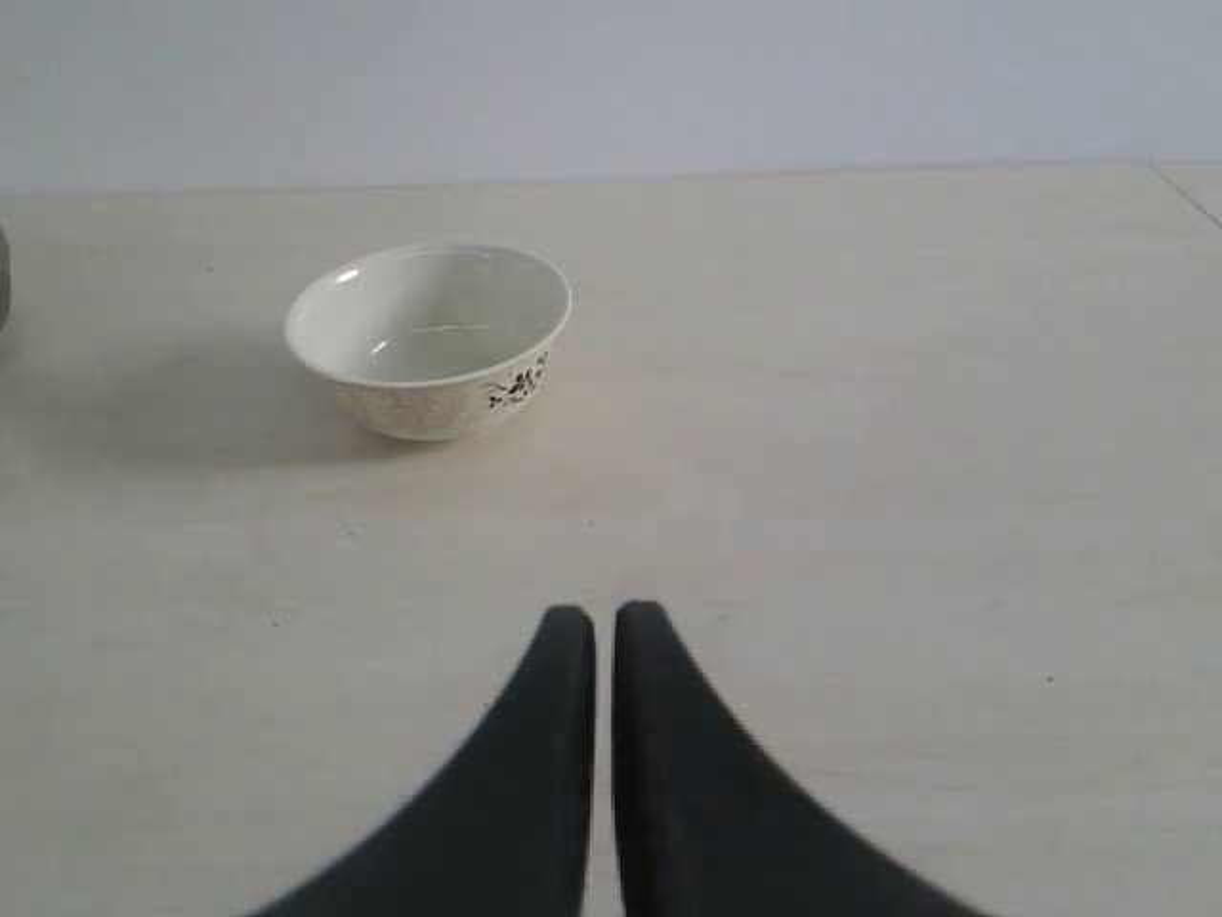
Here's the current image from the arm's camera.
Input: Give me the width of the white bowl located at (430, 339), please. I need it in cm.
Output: about 11.0 centimeters
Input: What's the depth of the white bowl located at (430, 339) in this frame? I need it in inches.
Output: about 18.6 inches
